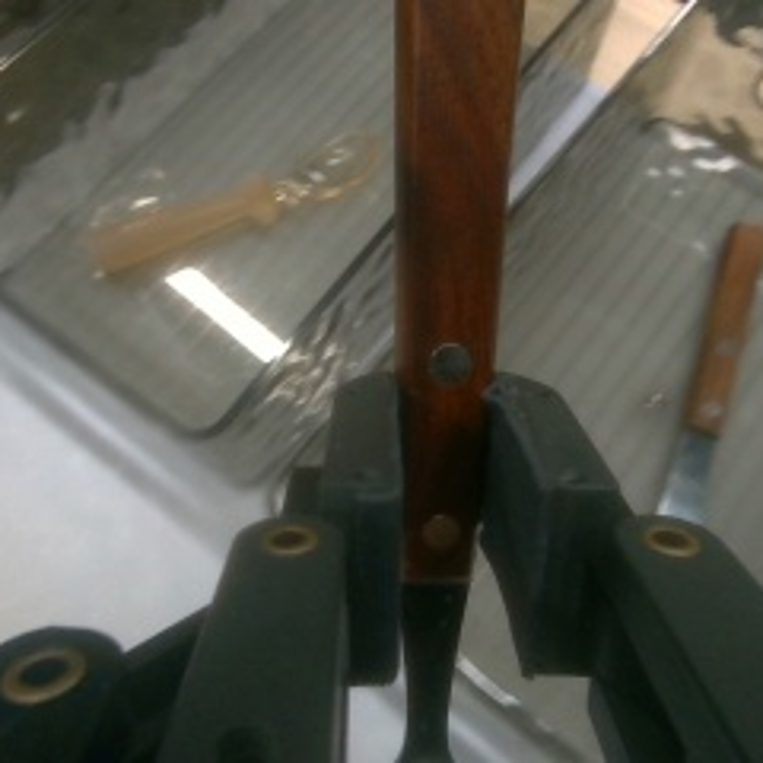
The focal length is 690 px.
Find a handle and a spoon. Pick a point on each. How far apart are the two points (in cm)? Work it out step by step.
Handle: at (151, 236), depth ≈ 28.8 cm
Spoon: at (338, 166), depth ≈ 31.3 cm
Difference across the image ≈ 8.5 cm
Depth difference = 31.3 − 28.8 = 2.5 cm
Total distance = √(difference across the image² + depth difference²) = √(8.5² + 2.5²) = 8.9 cm
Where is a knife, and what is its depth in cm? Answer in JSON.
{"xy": [748, 236], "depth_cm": 28.7}
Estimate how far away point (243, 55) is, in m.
0.338
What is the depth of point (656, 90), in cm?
29.1
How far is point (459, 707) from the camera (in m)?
0.236
